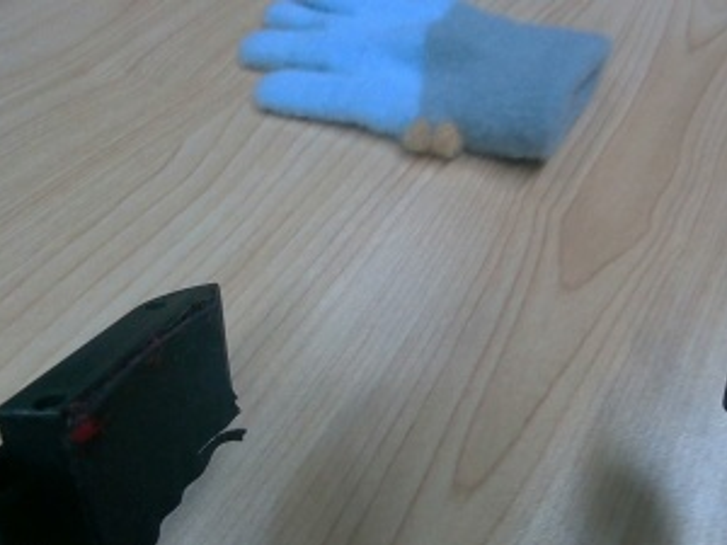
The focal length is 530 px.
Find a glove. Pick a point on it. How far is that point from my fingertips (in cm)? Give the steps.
Where the fingertips would meet: pixel (473, 326), depth ~ 11.4 cm
Glove: pixel (437, 59), depth ~ 17.3 cm
Forward = object depth - fingertip depth = 17.3 - 11.4 = 5.9 cm
Right of the fingertips ~ -0.7 cm
Down from the fingertips ~ -8.4 cm
Straight-line distance = sqrt(forward**2 + right**2 + down**2) = sqrt(5.9**2 + (-0.7)**2 + (-8.4)**2) = 10.3 cm
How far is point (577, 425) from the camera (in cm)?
11.6
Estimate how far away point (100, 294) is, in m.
0.138
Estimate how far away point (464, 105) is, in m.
0.160
